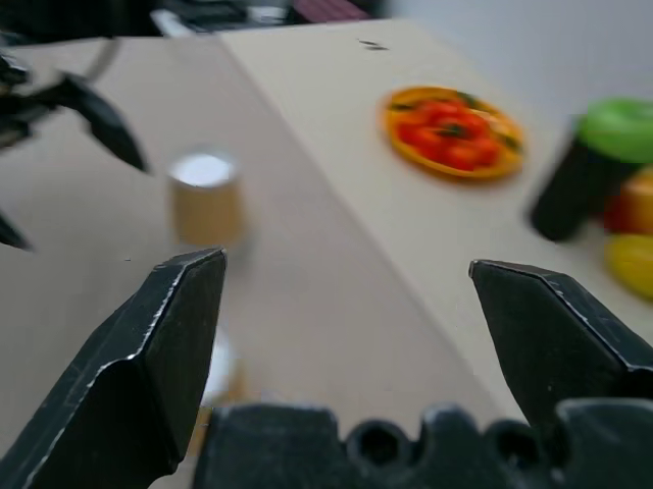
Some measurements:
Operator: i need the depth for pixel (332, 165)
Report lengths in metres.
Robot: about 0.495 m
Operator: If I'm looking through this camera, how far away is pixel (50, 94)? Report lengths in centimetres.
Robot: about 25.4 cm
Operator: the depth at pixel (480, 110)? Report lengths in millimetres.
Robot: about 560 mm
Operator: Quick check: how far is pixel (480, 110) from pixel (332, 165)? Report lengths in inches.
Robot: about 9.3 in
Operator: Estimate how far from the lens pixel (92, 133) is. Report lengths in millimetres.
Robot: about 255 mm
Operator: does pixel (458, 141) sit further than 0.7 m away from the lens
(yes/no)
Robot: no
